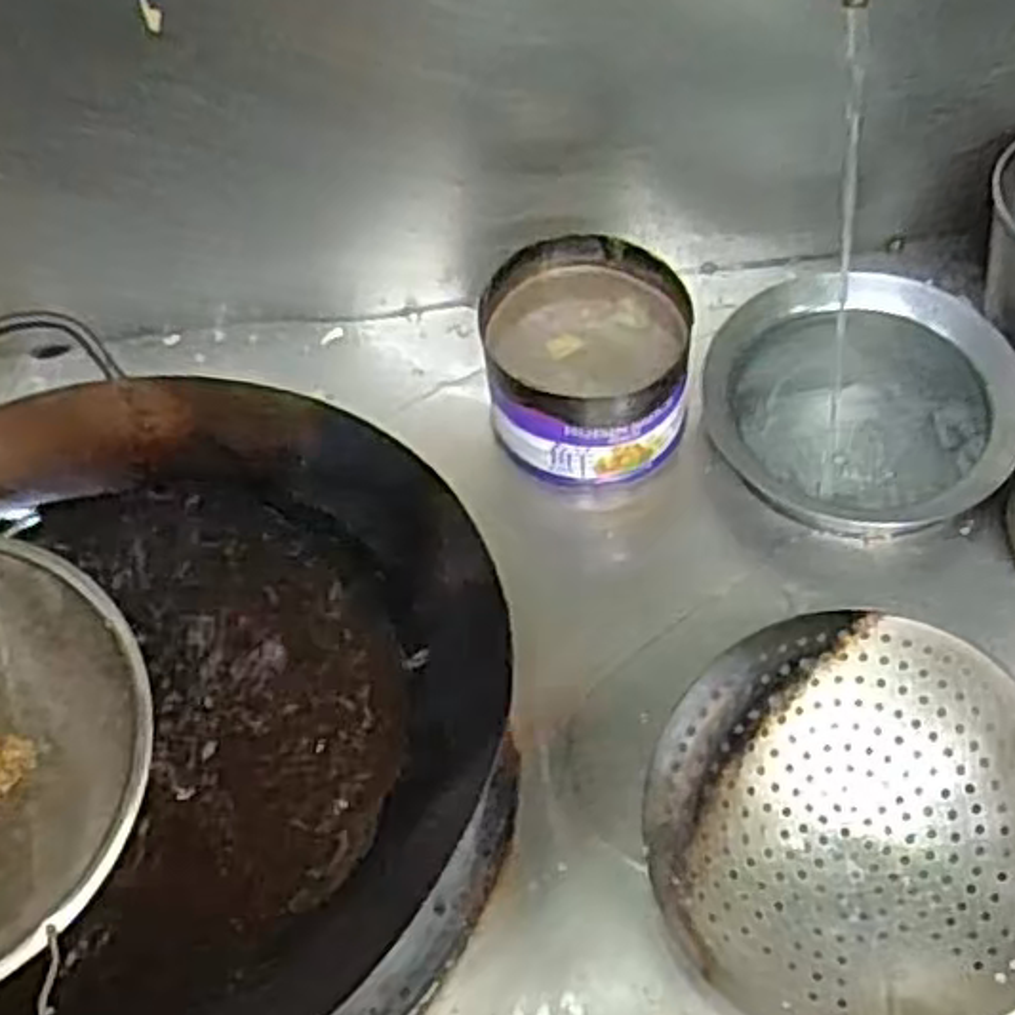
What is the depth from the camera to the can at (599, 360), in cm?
87.2
